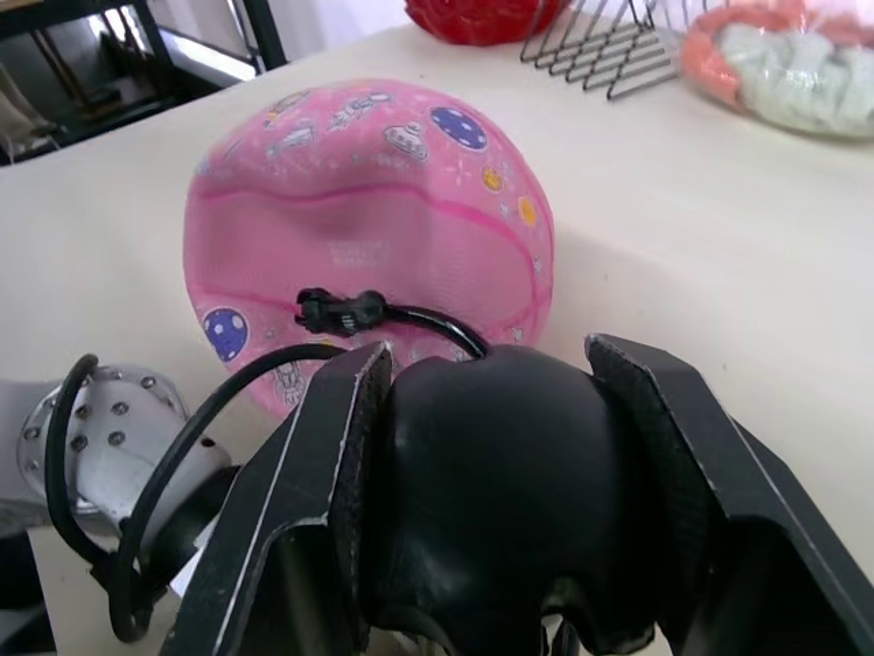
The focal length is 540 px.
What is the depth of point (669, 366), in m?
0.073
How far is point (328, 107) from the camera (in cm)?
20.8
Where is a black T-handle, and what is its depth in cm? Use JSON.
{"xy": [499, 491], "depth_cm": 6.4}
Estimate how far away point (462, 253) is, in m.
0.197
